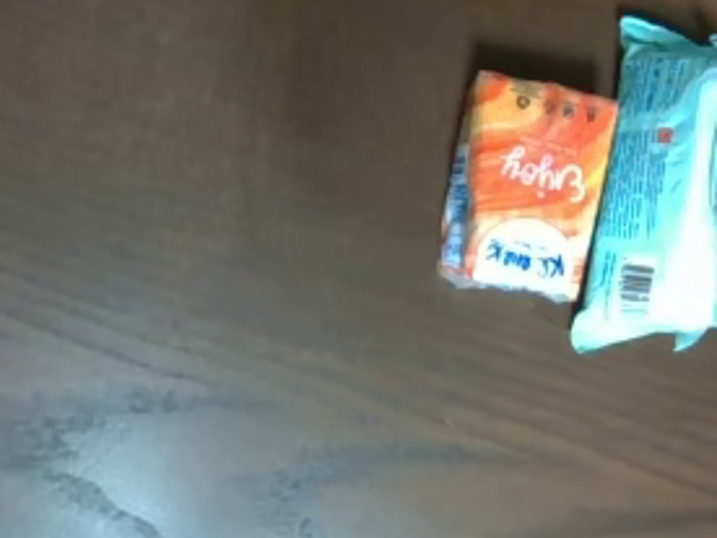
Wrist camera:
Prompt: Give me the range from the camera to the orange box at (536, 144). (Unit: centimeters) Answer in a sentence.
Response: Relative to the camera, the orange box at (536, 144) sits at a depth of 29.7 cm.

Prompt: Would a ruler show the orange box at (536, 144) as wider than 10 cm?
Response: no

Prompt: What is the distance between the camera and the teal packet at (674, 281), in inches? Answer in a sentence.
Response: From where the picture was taken, the teal packet at (674, 281) is about 12.3 in away.

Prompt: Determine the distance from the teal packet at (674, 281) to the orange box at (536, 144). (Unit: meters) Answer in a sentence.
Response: The actual distance between the teal packet at (674, 281) and the orange box at (536, 144) is close to 0.072 m.

